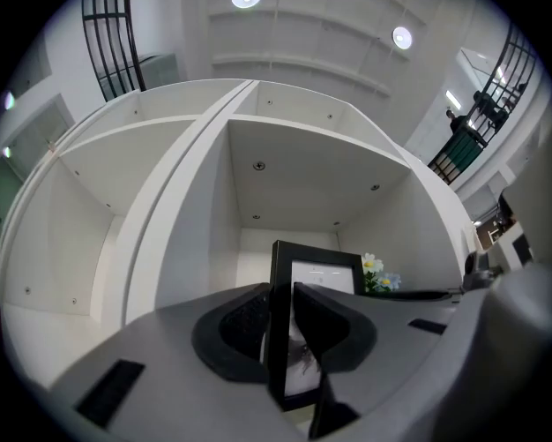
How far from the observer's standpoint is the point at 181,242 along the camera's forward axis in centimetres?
6.4

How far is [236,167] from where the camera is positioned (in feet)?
0.52

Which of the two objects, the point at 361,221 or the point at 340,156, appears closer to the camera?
the point at 340,156

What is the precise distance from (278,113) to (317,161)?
1.029 ft

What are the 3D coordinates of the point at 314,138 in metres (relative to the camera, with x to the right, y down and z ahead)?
(0.040, -0.088, 0.124)

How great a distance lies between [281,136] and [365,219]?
23.2 centimetres

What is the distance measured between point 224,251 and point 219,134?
130 millimetres

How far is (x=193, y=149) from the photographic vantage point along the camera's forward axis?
0.267ft

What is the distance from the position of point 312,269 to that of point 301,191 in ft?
0.40

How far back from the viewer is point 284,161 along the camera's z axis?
0.15 metres

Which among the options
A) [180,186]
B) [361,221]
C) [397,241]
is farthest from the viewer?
[361,221]

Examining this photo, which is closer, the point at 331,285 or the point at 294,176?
the point at 331,285

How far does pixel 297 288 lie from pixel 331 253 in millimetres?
53

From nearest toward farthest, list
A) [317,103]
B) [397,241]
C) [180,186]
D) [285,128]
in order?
[180,186]
[285,128]
[397,241]
[317,103]

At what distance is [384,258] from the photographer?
18.9cm

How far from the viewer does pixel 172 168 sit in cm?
7.1

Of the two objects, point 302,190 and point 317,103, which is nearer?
point 302,190

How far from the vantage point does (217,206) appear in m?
0.12

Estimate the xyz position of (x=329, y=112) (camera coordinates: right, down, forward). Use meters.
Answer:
(0.161, -0.333, 0.322)

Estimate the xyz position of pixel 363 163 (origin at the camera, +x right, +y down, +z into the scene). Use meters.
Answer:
(0.115, -0.076, 0.148)

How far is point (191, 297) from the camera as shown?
7.3cm

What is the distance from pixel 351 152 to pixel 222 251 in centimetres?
19.5

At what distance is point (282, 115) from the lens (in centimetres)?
34.0
